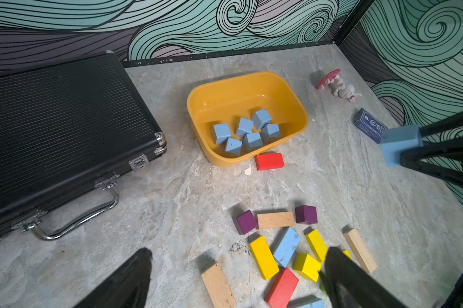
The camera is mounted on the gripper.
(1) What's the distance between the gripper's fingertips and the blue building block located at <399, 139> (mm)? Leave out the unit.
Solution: 203
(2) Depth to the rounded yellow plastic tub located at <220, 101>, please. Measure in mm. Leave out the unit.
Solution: 421
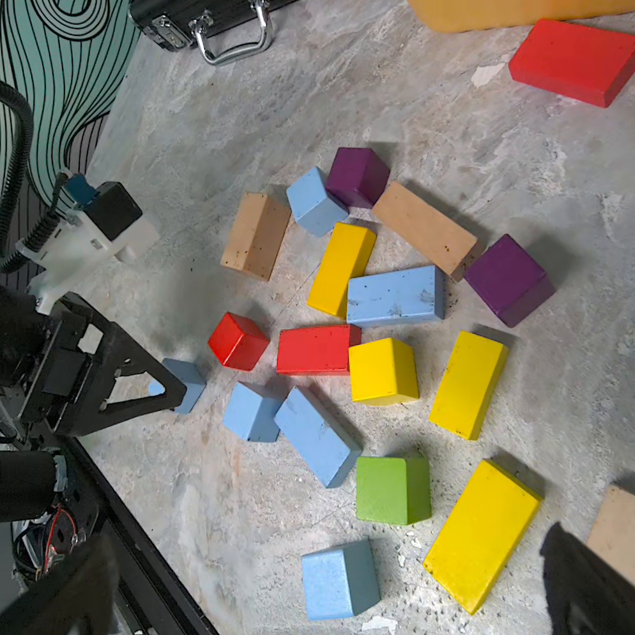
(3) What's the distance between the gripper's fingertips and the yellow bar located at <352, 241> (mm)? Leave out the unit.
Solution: 223
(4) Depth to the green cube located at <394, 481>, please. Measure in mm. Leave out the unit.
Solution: 223
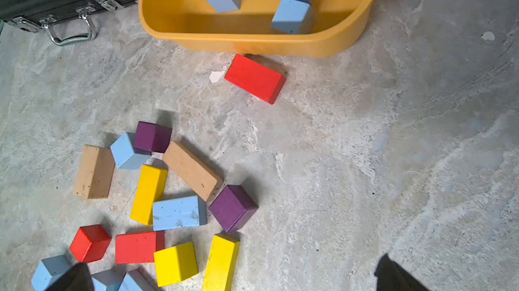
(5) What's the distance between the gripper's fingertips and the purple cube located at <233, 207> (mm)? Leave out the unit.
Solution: 168
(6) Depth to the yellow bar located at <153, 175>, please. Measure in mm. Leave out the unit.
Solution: 327
